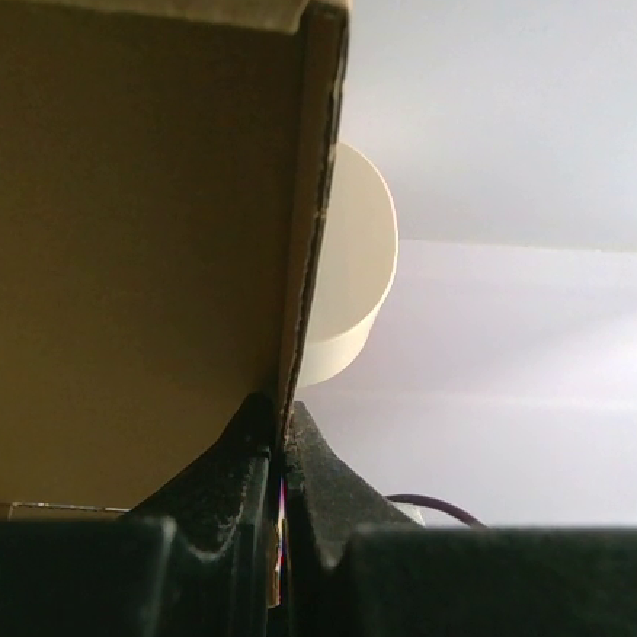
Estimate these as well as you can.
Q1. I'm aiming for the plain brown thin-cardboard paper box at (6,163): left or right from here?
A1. left

